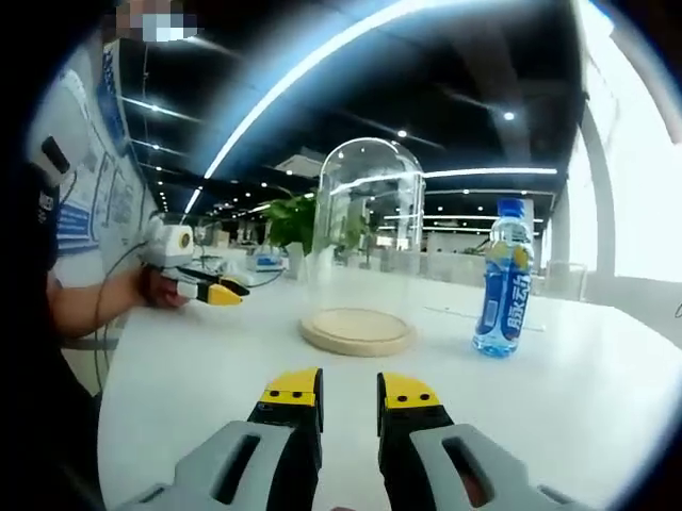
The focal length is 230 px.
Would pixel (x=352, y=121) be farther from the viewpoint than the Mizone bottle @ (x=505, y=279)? Yes
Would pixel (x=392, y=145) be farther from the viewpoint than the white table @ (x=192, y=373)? Yes
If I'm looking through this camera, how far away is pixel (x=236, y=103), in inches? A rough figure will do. 87 inches
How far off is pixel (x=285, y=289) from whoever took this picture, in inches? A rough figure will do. 24 inches
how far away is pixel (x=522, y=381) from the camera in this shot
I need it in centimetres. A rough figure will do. 16 centimetres
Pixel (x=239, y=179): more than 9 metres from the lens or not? No
